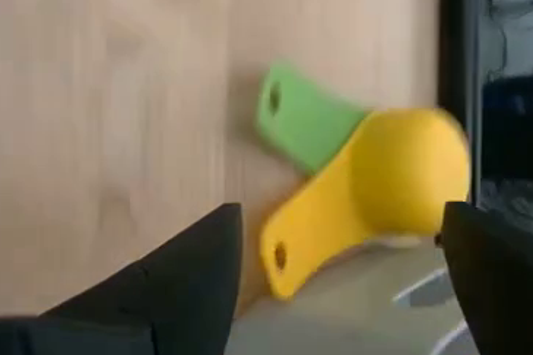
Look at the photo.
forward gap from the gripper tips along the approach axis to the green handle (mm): 95
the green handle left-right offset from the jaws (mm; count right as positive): -5
